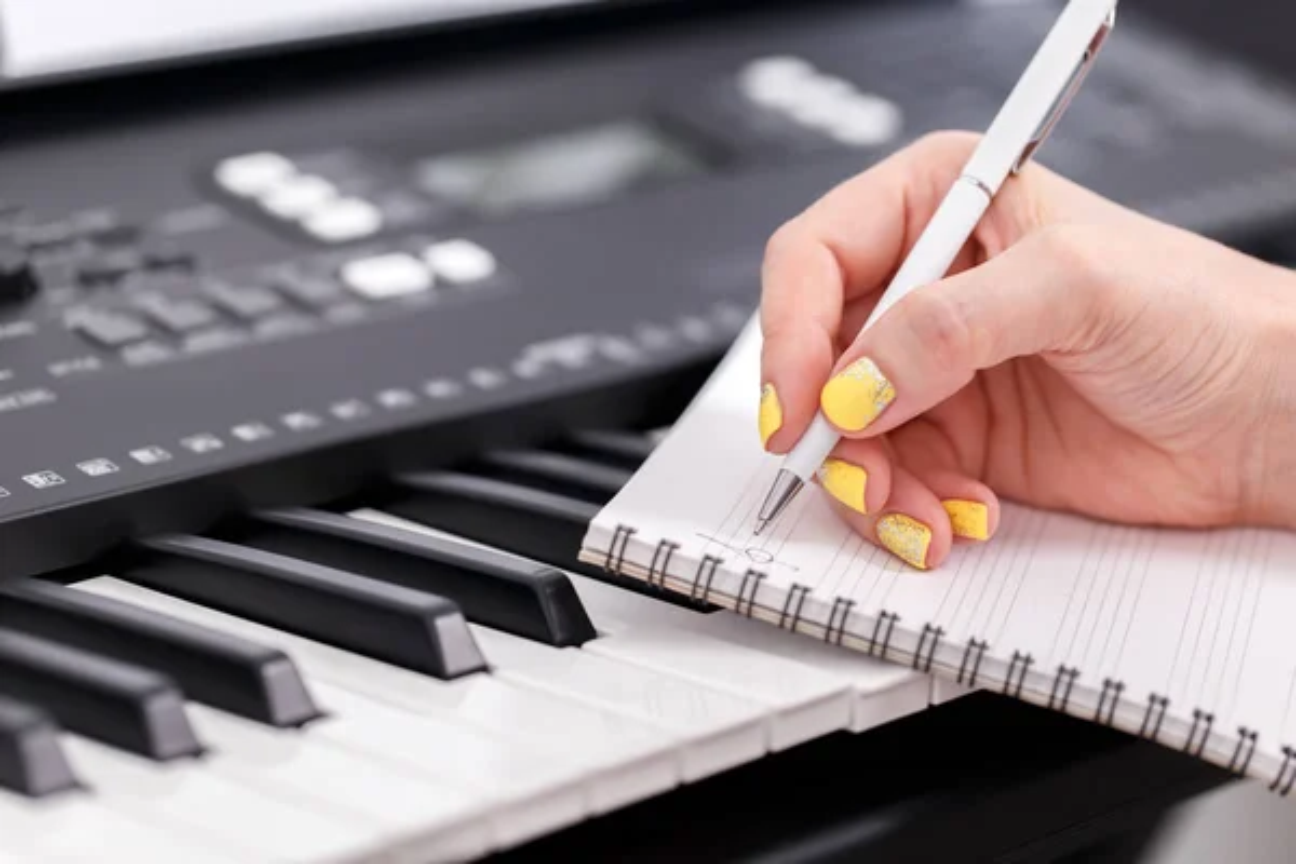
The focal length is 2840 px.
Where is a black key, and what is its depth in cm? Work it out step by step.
Pixel: (433, 571)
Endpoints: (255, 515), (588, 618)
Size in pixels = sqrt((588 - 255)**2 + (618 - 515)**2) = 349 px
Physical size ~ 7.3 cm
Distance = focal length * physical size / size in pixels = 2840 * 7.3 / 349 = 59.4 cm
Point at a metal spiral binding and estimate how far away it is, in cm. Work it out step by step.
Pixel: (934, 642)
Endpoints: (610, 545), (1290, 765)
Size in pixels = sqrt((1290 - 610)**2 + (765 - 545)**2) = 715 px
Physical size ~ 14.1 cm
Distance = focal length * physical size / size in pixels = 2840 * 14.1 / 715 = 56.0 cm
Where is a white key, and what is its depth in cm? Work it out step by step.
Pixel: (405, 733)
Endpoints: (85, 582), (586, 815)
Size in pixels = sqrt((586 - 85)**2 + (815 - 582)**2) = 553 px
Physical size ~ 10.2 cm
Distance = focal length * physical size / size in pixels = 2840 * 10.2 / 553 = 52.4 cm
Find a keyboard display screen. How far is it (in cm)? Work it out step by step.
Pixel: (558, 169)
Endpoints: (417, 184), (696, 154)
Size in pixels = sqrt((696 - 417)**2 + (184 - 154)**2) = 281 px
Physical size ~ 7.7 cm
Distance = focal length * physical size / size in pixels = 2840 * 7.7 / 281 = 77.8 cm
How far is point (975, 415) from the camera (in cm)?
65.7
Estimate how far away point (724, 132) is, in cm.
80.5
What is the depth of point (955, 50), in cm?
88.5
